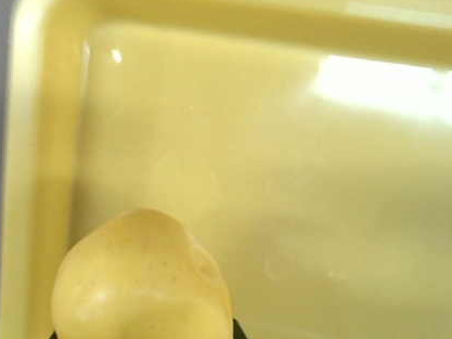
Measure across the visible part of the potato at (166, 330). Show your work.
True size ~ 5.3 cm
Opposite edges: (55, 330), (232, 330)
Apparent size = 232 - 55 = 177 px
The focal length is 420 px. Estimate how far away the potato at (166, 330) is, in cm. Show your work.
Distance from the camera = focal length * true size / apparent size = 420 * 5.3 / 177 = 12.6 cm
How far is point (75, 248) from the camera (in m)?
0.137
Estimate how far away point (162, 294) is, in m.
0.119
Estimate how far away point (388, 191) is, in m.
0.218
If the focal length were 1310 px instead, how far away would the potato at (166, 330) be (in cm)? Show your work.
Distance from the camera = focal length * true size / apparent size = 1310 * 5.3 / 177 = 39.2 cm
